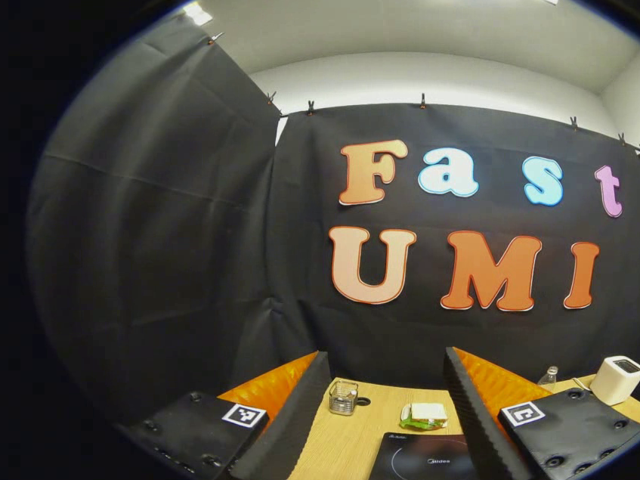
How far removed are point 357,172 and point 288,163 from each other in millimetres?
306

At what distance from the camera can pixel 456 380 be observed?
0.090 m

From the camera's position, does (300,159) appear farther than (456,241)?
Yes

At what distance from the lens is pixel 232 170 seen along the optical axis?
762 mm

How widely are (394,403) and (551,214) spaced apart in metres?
0.918

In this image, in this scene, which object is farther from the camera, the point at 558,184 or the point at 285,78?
the point at 285,78

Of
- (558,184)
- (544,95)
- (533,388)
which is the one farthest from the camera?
(544,95)

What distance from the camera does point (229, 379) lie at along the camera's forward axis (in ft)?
2.181

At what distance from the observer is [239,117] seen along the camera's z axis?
75.2 centimetres

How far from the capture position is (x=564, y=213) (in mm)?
521

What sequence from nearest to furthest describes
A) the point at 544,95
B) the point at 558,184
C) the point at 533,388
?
the point at 533,388 < the point at 558,184 < the point at 544,95

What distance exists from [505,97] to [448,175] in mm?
648

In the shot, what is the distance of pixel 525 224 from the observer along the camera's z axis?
1.945 ft

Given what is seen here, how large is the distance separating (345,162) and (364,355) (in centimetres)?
85.7

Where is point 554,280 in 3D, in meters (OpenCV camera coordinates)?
(0.794, 0.157, 0.526)

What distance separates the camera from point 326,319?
35.52 inches

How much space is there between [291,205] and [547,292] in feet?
3.456

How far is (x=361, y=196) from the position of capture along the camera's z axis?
0.866 meters

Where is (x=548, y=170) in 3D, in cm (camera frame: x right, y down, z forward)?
(80.6, -31.6, 55.5)

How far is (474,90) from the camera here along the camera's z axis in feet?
2.471

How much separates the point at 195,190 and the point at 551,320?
1277 mm

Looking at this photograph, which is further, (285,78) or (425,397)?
(285,78)

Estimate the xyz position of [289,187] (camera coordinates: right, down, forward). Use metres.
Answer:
(-0.132, -0.242, 0.980)
